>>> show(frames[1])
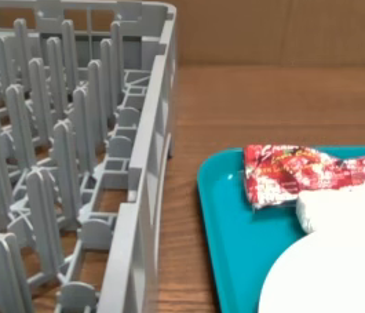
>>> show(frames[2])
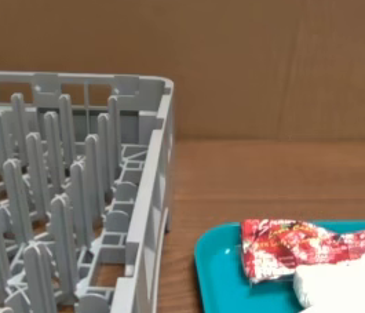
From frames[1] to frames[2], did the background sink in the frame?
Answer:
yes
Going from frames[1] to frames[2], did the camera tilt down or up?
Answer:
up
